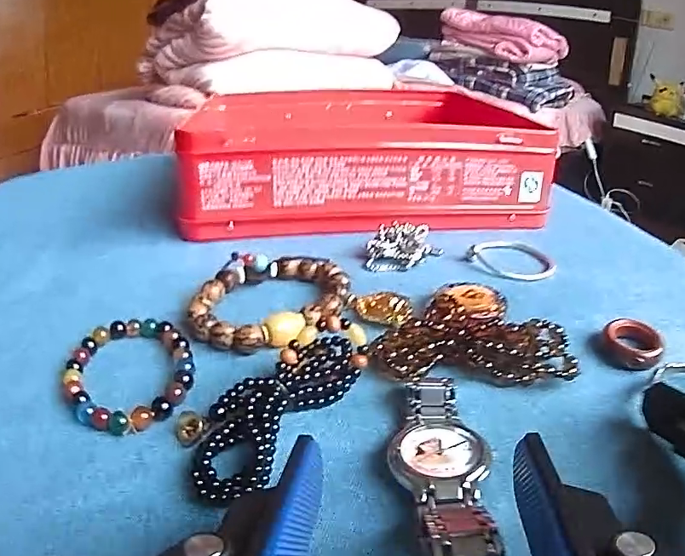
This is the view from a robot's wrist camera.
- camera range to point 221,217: 308 millimeters
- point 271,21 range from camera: 1199 millimeters
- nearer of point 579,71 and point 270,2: point 270,2
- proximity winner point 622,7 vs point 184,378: point 184,378
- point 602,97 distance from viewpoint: 2265 millimeters
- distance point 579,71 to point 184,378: 2697 millimeters
